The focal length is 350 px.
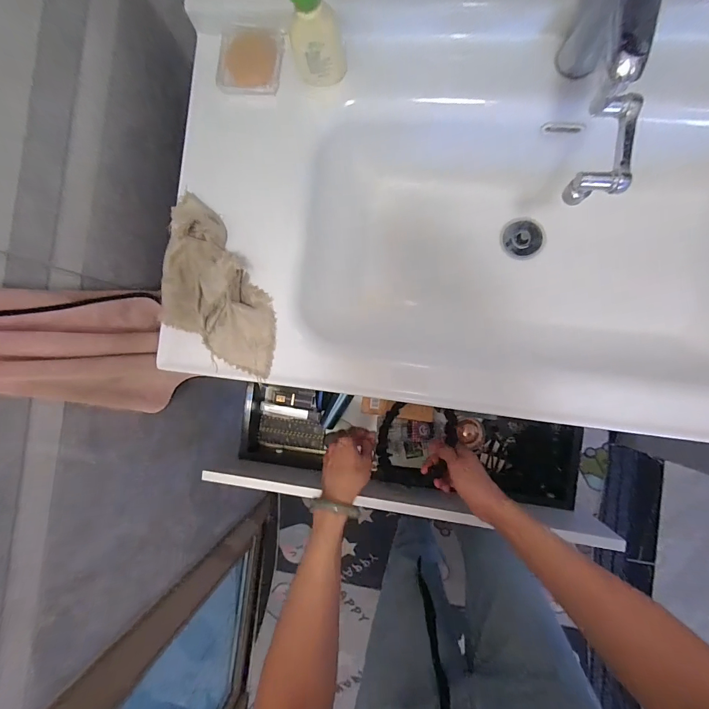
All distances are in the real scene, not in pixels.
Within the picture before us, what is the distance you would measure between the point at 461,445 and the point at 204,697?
130.5 centimetres

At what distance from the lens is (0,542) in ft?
1.266

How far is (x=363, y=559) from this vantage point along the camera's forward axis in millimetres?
1243

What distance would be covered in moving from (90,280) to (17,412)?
0.177 meters

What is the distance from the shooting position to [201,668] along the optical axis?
114.6 centimetres

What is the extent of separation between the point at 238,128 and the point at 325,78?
13.7 centimetres

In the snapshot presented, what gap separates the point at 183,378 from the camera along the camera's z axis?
0.608 m

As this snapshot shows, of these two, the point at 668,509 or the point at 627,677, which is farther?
the point at 668,509

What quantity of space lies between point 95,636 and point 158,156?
75.3 centimetres

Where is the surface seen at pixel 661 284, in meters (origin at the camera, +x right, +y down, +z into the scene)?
(0.455, -0.104, 0.521)

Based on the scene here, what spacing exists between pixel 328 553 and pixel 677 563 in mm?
1351

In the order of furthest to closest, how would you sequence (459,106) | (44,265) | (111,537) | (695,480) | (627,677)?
(695,480) → (111,537) → (459,106) → (44,265) → (627,677)

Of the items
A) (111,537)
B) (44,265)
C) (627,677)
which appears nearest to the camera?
(627,677)

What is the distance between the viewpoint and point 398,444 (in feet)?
2.251

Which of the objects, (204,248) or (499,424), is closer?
(204,248)

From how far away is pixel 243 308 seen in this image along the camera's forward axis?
467mm

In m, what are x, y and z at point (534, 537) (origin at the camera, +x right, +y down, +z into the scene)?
(0.206, 0.210, 0.404)

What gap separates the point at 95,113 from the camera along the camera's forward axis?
1.436 feet

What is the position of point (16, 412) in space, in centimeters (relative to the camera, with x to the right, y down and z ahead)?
(-36.8, 6.3, 38.3)

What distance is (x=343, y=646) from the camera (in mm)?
1280

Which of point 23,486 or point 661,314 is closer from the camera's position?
point 23,486

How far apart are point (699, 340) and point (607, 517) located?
92.2 centimetres

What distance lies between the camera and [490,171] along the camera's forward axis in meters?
0.545
